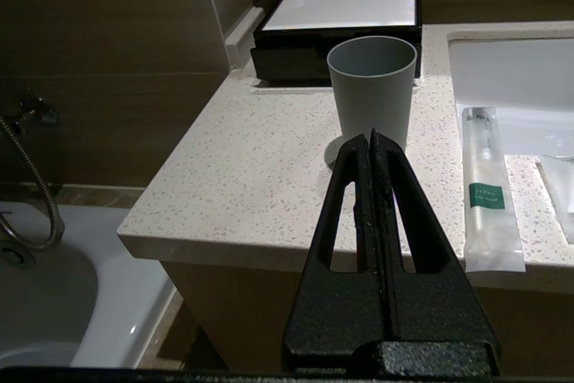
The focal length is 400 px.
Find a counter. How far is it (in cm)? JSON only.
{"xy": [262, 145], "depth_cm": 44.6}
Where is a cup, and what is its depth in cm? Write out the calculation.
Position in the image: (373, 86)
Opposite edges: (331, 83), (412, 94)
Apparent span = sqrt((412 - 331)**2 + (94 - 83)**2) = 82 px
True span ~ 7.0 cm
Distance = focal length * true span / apparent span = 400 * 7.0 / 82 = 34.1 cm
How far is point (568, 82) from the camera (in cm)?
61.9
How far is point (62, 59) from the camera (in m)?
0.625
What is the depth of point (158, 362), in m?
0.538
